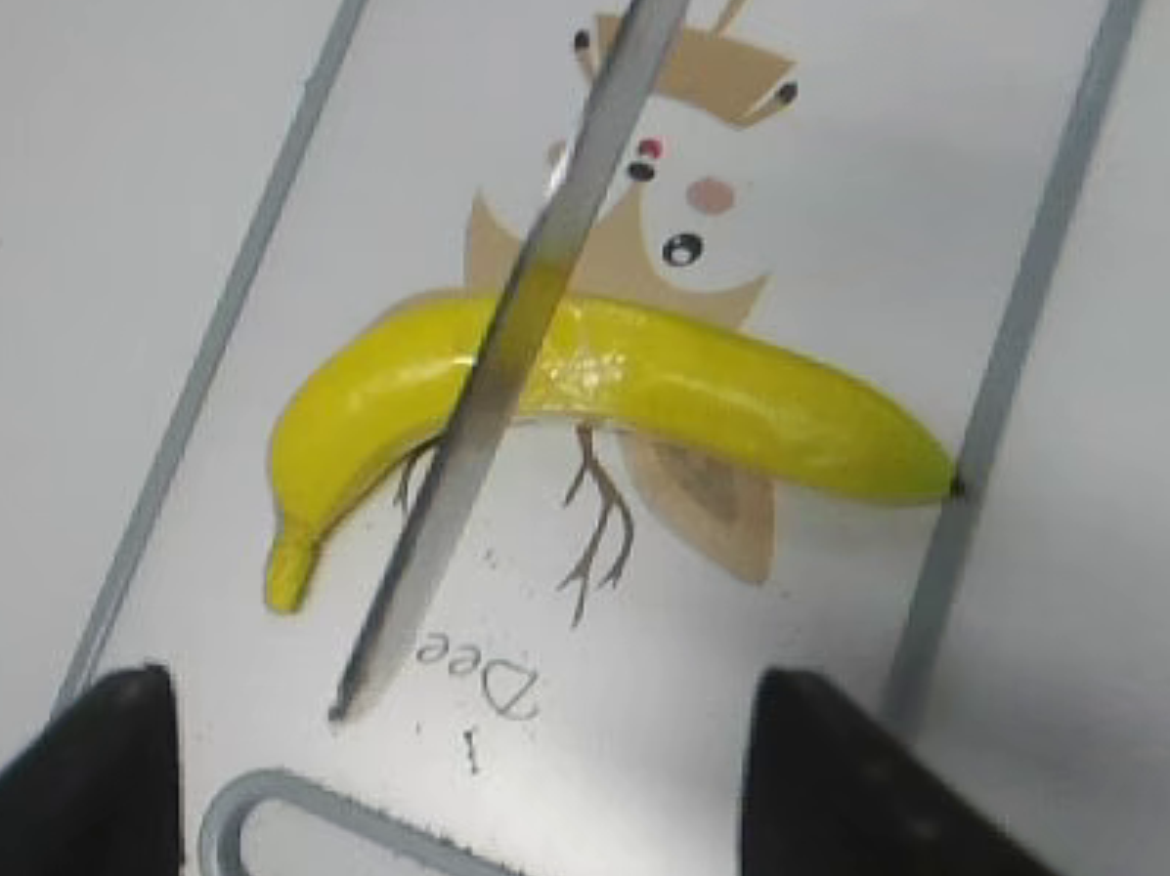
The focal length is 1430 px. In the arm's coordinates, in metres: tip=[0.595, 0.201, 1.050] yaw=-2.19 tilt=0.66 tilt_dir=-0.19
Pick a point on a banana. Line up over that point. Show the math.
Banana: at (778, 396)
Where the gripper would land: (765, 755)
Gap right in the picture ≈ 0.010 m
Gap up in the picture ≈ 0.086 m
Picture right, in the arm's axes = (cos(yaw), sin(yaw)) = (cos(-2.19), sin(-2.19)) = (-0.580, -0.814)
Picture up, in the arm's axes = (-sin(yaw), cos(yaw)) = (0.814, -0.580)
Move = gap right * picture right + gap up * picture up = 0.010 * (-0.580, -0.814) + 0.086 * (0.814, -0.580) = (0.064, -0.058) m
New position = tip + move = (0.595, 0.201) + (0.064, -0.058) = (0.659, 0.143) m
Distance to move = sqrt(0.064^2 + (-0.058)^2) = 0.086 m
Lined up before the move (within 0.02 m)? 0.086 >= 0.02, so no
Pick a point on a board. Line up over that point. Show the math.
Board: at (1013, 118)
Where the gripper would land: (765, 755)
Gap right in the picture ≈ 0.071 m
Gap up in the picture ≈ 0.165 m
Picture right, in the arm's axes = (cos(yaw), sin(yaw)) = (cos(-2.19), sin(-2.19)) = (-0.580, -0.814)
Picture up, in the arm's axes = (-sin(yaw), cos(yaw)) = (0.814, -0.580)
Move = gap right * picture right + gap up * picture up = 0.071 * (-0.580, -0.814) + 0.165 * (0.814, -0.580) = (0.093, -0.153) m
New position = tip + move = (0.595, 0.201) + (0.093, -0.153) = (0.688, 0.048) m
Distance to move = sqrt(0.093^2 + (-0.153)^2) = 0.179 m
Lined up before the move (within 0.02 m)? 0.179 >= 0.02, so no
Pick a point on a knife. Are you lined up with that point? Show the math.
Knife: at (573, 235)
Where the gripper would land: (765, 755)
Gap right in the picture ≈ -0.045 m
Gap up in the picture ≈ 0.141 m
Picture right, in the arm's axes = (cos(yaw), sin(yaw)) = (cos(-2.19), sin(-2.19)) = (-0.580, -0.814)
Picture up, in the arm's axes = (-sin(yaw), cos(yaw)) = (0.814, -0.580)
Move = gap right * picture right + gap up * picture up = -0.045 * (-0.580, -0.814) + 0.141 * (0.814, -0.580) = (0.141, -0.045) m
New position = tip + move = (0.595, 0.201) + (0.141, -0.045) = (0.736, 0.156) m
Distance to move = sqrt(0.141^2 + (-0.045)^2) = 0.148 m
Lined up (within 0.02 m)? 0.148 >= 0.02, so no
